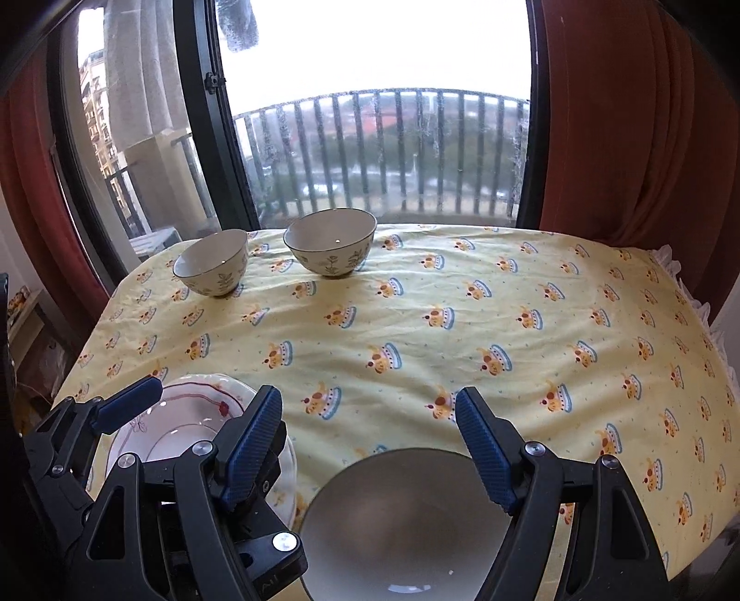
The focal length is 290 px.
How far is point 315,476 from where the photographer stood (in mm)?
205

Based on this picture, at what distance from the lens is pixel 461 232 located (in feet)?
1.49

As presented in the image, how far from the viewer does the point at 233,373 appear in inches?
11.29

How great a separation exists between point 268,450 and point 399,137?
62.9 centimetres

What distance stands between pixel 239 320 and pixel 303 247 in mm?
132

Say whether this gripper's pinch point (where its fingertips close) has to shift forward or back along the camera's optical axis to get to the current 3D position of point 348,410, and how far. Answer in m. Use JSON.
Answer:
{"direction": "forward", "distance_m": 0.119}

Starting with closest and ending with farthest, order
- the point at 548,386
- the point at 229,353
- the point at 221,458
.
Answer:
the point at 221,458 < the point at 548,386 < the point at 229,353

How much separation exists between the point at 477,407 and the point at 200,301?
16.55 inches

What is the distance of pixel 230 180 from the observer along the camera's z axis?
23.24 inches

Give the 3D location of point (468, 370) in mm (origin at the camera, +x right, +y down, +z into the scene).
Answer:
(100, 53, 267)

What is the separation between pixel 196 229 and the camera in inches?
85.61

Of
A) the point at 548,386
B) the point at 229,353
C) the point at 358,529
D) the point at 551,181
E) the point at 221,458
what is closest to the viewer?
the point at 221,458

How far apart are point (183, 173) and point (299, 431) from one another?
2.62 meters

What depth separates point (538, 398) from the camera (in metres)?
0.23

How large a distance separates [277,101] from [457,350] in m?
0.64

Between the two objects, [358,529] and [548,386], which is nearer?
[358,529]

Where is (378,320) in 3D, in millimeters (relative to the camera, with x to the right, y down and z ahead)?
(12, 4, 327)

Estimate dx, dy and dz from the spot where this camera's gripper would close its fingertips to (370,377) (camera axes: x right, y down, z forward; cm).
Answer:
(0.1, 2.2, 14.2)

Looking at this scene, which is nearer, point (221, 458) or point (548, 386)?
point (221, 458)

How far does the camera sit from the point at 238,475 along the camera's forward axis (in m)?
0.07

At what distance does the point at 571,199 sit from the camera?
1.328ft

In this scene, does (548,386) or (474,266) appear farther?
(474,266)

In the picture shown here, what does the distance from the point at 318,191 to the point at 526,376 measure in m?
0.61

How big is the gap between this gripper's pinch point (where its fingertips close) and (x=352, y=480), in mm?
57

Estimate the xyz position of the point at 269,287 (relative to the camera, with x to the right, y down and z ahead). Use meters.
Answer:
(-0.141, -0.042, 0.389)

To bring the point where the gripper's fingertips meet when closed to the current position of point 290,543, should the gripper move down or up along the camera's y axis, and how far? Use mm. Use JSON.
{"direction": "down", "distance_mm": 19}

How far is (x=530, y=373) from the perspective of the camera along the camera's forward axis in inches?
9.99
